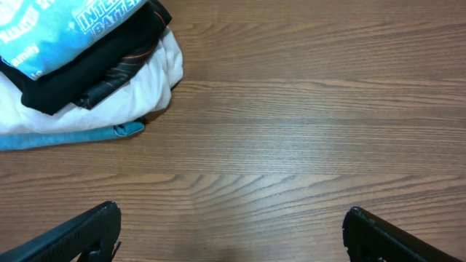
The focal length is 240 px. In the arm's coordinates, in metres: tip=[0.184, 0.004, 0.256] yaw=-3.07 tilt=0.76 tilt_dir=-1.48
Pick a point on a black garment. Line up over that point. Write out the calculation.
Black garment: pixel (59, 87)
Where the gripper would land: (235, 209)
Error right in the image ≈ -0.216 m
Error up in the image ≈ 0.141 m
Image right, in the arm's axes = (cos(yaw), sin(yaw)) = (cos(-3.07), sin(-3.07)) = (-0.997, -0.072)
Image up, in the arm's axes = (-sin(yaw), cos(yaw)) = (0.072, -0.997)
Move = error right × image right + error up × image up = -0.216 × (-0.997, -0.072) + 0.141 × (0.072, -0.997) = (0.226, -0.125) m
Goal = tip + move = (0.184, 0.004) + (0.226, -0.125) = (0.410, -0.121) m
Distance to move = √(0.226² + (-0.125)²) = 0.258 m
Lined up already (within 0.02 m)? 0.258 ≥ 0.02, so no
